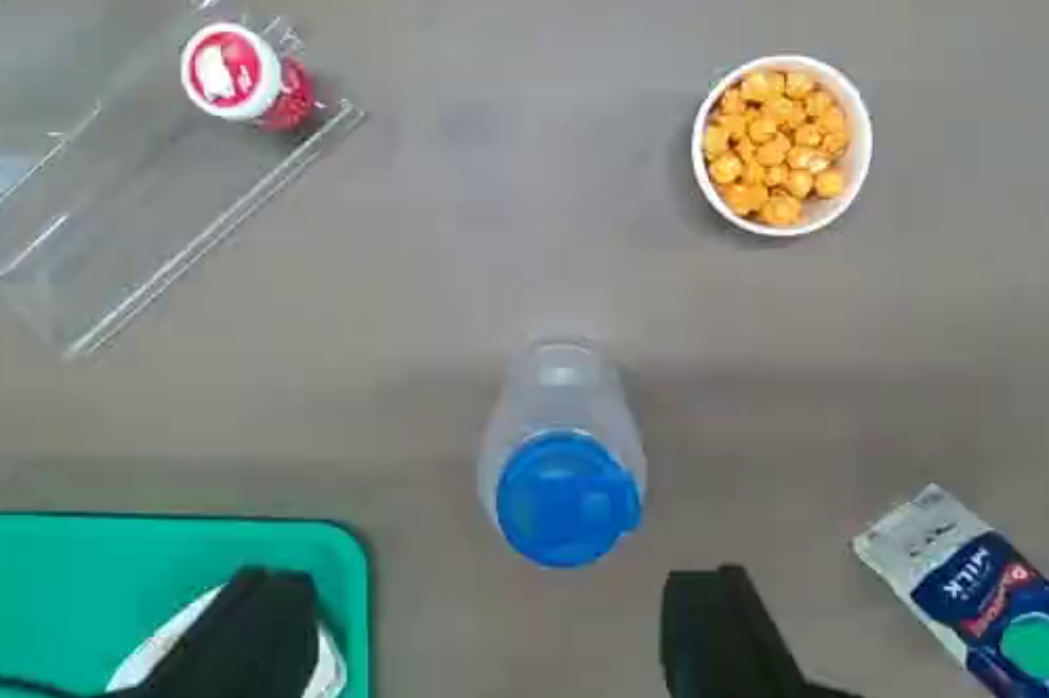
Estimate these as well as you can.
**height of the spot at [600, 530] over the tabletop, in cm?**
approximately 24.7 centimetres

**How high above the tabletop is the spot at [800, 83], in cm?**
approximately 5.2 centimetres

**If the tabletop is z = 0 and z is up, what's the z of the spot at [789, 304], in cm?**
approximately 0.0 centimetres

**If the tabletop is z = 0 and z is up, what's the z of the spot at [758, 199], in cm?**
approximately 5.6 centimetres

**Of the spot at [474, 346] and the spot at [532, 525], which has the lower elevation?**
the spot at [474, 346]

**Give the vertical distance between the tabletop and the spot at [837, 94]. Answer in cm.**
approximately 5.6 centimetres

